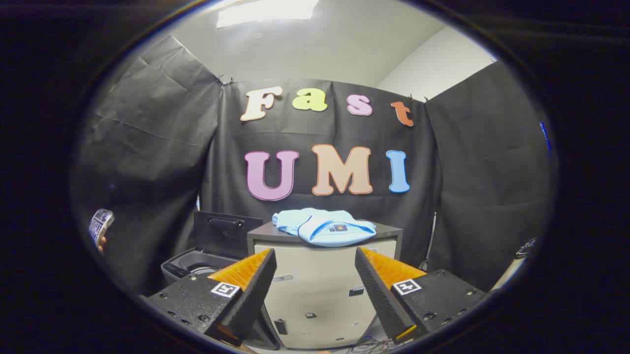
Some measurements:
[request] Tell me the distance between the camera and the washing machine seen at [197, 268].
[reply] 439 millimeters
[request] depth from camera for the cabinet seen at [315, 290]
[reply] 311 millimeters
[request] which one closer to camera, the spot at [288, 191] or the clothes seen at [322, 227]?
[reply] the clothes seen at [322, 227]
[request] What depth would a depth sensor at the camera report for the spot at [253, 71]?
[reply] 1784 millimeters
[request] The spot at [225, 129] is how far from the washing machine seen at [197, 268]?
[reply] 871 millimeters
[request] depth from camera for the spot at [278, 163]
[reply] 834 millimeters
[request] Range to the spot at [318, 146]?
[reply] 843 millimeters
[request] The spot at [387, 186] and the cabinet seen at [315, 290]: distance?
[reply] 745 millimeters
